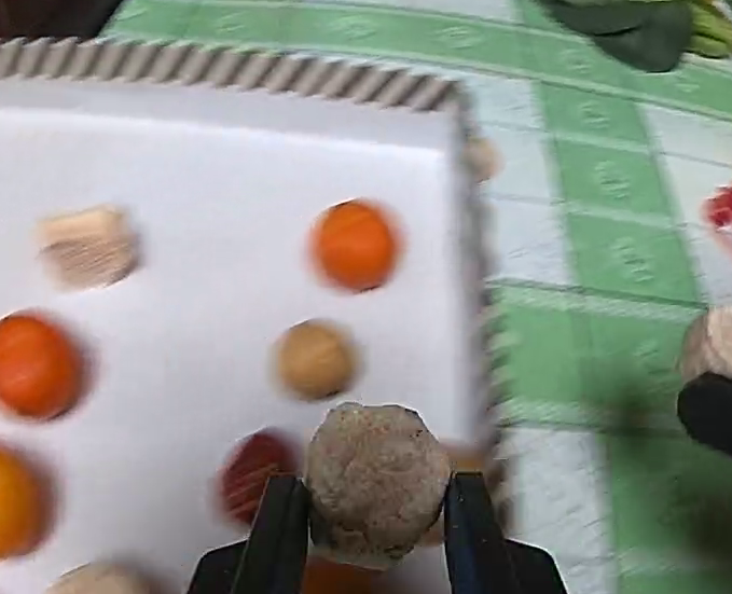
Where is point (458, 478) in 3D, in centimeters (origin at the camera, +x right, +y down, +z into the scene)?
(1.7, 3.3, 11.6)

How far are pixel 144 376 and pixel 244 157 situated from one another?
0.349 ft

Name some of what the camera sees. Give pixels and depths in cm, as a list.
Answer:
- white tray [234,134]: 27.2 cm

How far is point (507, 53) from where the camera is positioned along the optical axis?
34.7cm

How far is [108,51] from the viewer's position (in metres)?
0.249

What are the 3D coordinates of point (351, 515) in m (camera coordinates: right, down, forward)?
(-0.003, 0.038, 0.111)

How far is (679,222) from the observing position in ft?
0.903

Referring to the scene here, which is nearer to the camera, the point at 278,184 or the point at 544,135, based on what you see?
the point at 278,184

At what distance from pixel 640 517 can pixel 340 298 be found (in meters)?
0.124

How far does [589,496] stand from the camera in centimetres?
19.2

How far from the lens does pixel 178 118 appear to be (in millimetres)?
269

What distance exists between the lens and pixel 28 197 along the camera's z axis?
9.36 inches

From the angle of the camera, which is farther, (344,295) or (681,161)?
(681,161)

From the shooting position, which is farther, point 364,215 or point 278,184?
point 278,184

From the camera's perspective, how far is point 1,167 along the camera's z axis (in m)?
0.245

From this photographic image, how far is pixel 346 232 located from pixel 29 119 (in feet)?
0.535

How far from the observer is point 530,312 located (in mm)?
237

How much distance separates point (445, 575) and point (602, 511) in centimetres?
5.5
